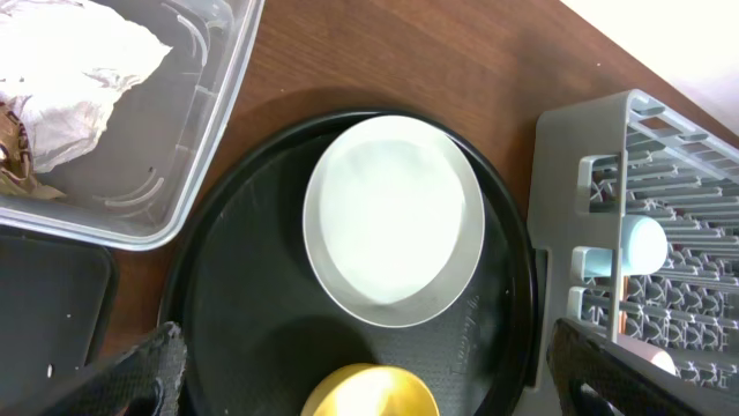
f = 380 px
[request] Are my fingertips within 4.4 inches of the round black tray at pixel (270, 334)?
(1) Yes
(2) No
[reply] 2
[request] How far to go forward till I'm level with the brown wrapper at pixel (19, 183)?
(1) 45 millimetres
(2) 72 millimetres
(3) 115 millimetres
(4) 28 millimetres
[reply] 3
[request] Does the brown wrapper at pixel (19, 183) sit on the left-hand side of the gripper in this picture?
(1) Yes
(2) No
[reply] 1
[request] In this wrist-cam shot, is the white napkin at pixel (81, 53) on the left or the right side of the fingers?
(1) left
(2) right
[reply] 1
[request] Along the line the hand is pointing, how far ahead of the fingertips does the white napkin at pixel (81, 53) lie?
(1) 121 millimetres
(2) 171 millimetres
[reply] 2
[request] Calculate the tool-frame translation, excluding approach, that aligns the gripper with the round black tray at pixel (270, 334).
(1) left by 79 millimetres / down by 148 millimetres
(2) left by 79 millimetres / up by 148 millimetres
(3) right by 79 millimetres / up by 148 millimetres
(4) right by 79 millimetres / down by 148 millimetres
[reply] 1
